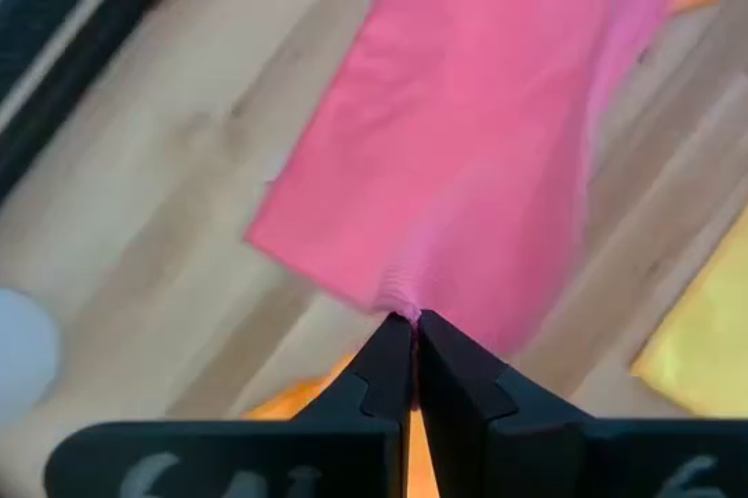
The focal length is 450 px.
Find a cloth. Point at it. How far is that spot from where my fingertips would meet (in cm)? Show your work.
Where the fingertips would meet: at (409, 331), depth ~ 11.0 cm
Cloth: at (421, 213), depth ~ 30.2 cm
Ahead = object depth - fingertip depth = 30.2 - 11.0 = 19.2 cm
Right of the fingertips ~ 2.6 cm
Down from the fingertips ~ -4.6 cm
Total distance = sqrt(ahead**2 + right**2 + down**2) = sqrt(19.2**2 + 2.6**2 + (-4.6)**2) = 19.9 cm
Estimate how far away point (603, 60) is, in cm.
30.0
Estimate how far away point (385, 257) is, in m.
0.30
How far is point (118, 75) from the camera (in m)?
0.32
